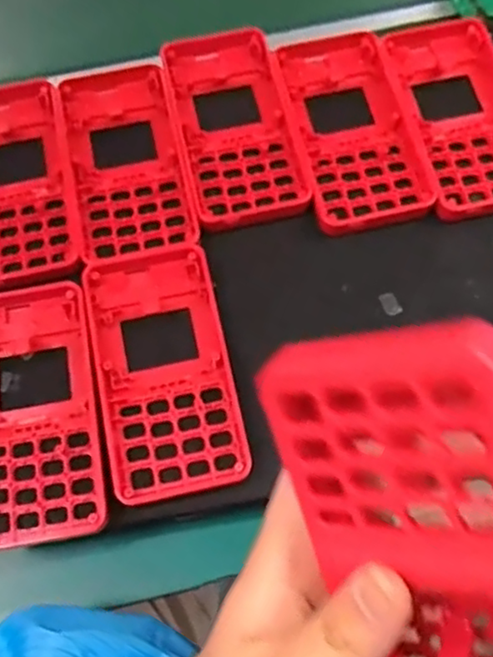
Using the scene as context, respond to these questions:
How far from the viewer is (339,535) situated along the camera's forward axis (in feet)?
0.576

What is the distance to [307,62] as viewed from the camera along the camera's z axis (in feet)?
1.312

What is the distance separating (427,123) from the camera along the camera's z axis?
1.244 feet

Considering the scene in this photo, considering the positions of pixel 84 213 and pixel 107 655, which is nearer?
pixel 107 655

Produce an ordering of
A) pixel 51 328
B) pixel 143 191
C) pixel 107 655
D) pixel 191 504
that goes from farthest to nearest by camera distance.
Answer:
pixel 143 191 → pixel 51 328 → pixel 191 504 → pixel 107 655

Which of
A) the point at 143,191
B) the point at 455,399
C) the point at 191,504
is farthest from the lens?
the point at 143,191

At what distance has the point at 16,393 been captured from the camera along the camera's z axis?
32.6cm

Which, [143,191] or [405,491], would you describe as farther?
[143,191]

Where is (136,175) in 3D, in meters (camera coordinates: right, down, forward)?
(-0.061, -0.084, 0.372)

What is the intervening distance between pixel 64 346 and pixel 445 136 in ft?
0.782

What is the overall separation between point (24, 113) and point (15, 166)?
0.031 metres

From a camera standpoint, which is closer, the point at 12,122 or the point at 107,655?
the point at 107,655

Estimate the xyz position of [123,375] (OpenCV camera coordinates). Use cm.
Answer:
(-6.1, 2.4, 32.2)

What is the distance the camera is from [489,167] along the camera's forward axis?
36.8cm

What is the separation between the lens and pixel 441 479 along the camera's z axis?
15.2 centimetres

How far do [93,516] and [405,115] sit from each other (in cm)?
26.9

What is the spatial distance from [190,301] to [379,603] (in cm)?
20.4

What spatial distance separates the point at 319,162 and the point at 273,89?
57 mm

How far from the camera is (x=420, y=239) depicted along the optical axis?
1.161 feet

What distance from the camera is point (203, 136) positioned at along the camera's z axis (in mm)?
384

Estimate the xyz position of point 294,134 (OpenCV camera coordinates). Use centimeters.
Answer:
(2.7, -10.6, 37.1)

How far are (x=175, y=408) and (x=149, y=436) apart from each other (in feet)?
0.060

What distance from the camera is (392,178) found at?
36.7cm
